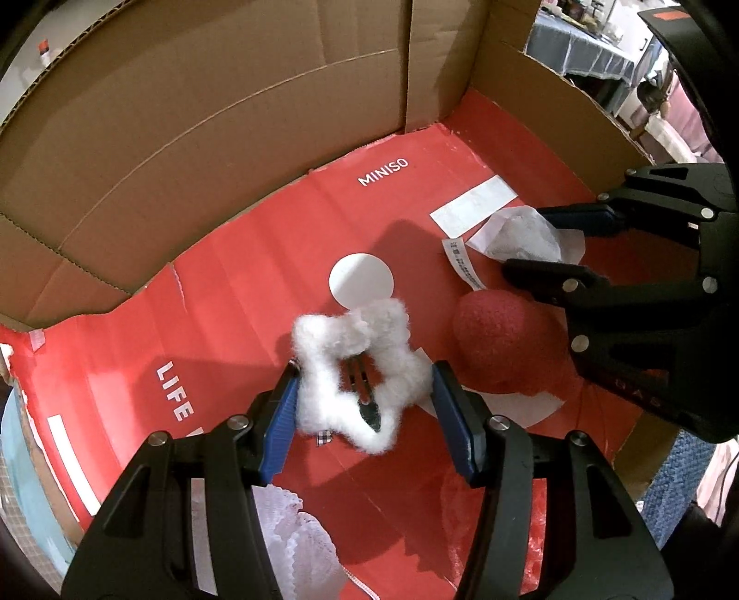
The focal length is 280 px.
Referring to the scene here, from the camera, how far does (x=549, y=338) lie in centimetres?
10.1

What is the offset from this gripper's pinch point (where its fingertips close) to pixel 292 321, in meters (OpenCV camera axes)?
(-0.035, -0.022, 0.003)

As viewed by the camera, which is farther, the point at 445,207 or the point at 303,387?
the point at 445,207

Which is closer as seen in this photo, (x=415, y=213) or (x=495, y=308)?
(x=495, y=308)

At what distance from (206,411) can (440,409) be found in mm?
111

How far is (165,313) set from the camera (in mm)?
134

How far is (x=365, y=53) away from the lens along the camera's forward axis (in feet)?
0.341

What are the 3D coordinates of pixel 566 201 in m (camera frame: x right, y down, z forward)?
(0.131, -0.061, 0.146)

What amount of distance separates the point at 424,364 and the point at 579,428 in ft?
0.349

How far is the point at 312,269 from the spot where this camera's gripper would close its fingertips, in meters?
0.056

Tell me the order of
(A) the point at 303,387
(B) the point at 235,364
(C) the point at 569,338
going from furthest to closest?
(B) the point at 235,364, (A) the point at 303,387, (C) the point at 569,338

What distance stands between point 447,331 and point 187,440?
119 millimetres

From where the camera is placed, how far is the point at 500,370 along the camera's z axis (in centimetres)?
10.3

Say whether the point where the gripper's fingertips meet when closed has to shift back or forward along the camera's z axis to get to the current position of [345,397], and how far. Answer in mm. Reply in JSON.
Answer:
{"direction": "back", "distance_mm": 22}

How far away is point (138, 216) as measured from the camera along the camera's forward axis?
4.11 inches

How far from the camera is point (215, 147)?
107mm

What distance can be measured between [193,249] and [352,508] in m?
0.163

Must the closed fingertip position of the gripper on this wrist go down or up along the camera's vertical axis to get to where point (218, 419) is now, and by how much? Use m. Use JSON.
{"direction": "down", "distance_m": 0.027}

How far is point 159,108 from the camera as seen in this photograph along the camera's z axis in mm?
71

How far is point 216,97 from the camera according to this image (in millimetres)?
86

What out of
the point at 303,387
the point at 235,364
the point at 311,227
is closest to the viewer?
the point at 303,387

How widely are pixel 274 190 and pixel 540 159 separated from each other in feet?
0.574

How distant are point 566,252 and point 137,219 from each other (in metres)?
0.226

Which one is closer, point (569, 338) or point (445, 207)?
point (569, 338)

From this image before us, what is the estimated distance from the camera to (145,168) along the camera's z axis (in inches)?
3.48

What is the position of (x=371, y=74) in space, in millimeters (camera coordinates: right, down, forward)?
(3, -117, 118)

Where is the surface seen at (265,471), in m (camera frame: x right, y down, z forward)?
(-0.026, 0.046, 0.061)
